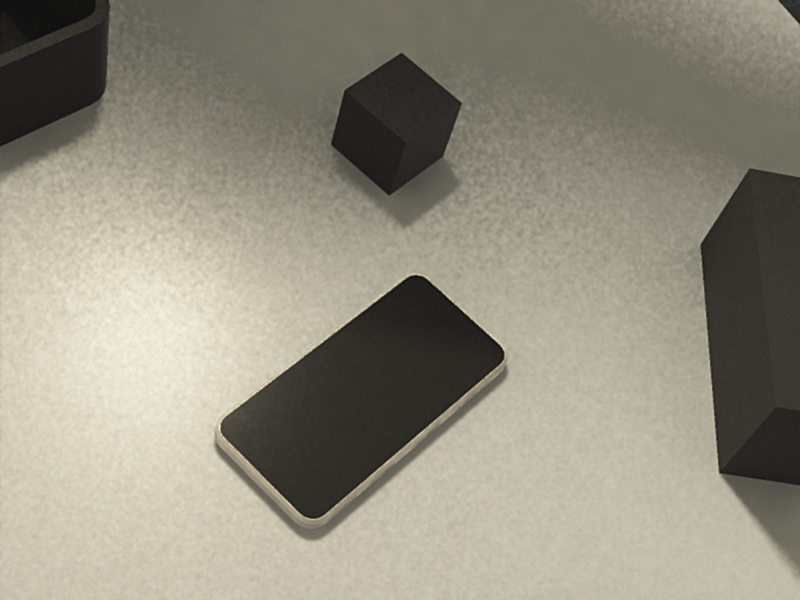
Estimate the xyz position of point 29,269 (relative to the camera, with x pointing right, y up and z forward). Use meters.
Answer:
(-0.183, 0.015, 0.695)

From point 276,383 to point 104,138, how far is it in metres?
0.175

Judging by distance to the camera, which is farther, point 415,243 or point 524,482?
point 415,243

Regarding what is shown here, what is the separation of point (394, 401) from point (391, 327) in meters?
0.043

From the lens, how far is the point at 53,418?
2.141 feet

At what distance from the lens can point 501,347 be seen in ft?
2.349

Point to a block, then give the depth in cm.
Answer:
(395, 123), 73.6 cm

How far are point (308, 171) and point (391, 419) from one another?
0.160 m

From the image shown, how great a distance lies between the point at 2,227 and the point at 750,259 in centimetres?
37.9

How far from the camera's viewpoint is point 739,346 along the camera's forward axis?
71.1 centimetres

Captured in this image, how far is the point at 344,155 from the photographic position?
30.50 inches

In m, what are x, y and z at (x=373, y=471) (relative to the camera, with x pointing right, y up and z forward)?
(-0.013, -0.081, 0.662)

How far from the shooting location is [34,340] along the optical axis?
673 mm

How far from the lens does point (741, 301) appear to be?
718 mm

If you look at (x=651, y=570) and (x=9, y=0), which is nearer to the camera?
(x=651, y=570)

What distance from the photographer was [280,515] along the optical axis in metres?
0.649

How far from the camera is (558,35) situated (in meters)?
0.864

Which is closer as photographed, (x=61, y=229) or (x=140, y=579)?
(x=140, y=579)
